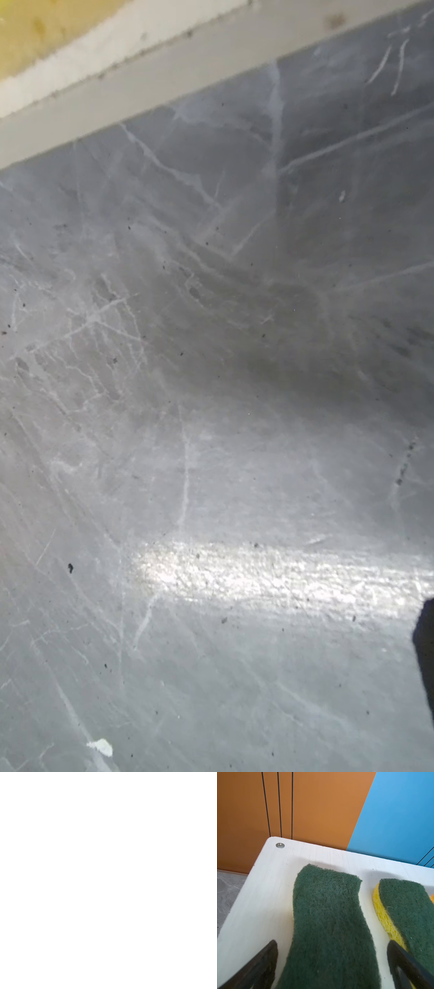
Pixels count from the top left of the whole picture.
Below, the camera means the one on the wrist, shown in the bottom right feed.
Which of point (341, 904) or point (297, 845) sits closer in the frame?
point (341, 904)

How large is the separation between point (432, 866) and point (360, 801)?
1.435 feet

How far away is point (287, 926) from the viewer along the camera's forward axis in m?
0.117

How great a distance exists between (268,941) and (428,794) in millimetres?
484

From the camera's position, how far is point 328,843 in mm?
447

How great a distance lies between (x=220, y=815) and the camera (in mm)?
392

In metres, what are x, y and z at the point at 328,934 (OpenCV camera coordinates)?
(0.003, 0.039, 0.095)

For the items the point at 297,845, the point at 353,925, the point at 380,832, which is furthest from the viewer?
the point at 380,832

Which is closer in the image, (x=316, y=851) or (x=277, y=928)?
(x=277, y=928)

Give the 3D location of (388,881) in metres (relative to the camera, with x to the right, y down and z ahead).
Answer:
(0.081, 0.002, 0.150)

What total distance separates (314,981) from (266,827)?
44.5cm

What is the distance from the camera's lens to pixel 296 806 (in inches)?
14.23

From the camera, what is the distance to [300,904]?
107mm

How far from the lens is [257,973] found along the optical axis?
72mm

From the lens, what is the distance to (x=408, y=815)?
36.3 cm

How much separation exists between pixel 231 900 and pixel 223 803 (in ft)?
0.991

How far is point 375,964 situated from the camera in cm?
8.8
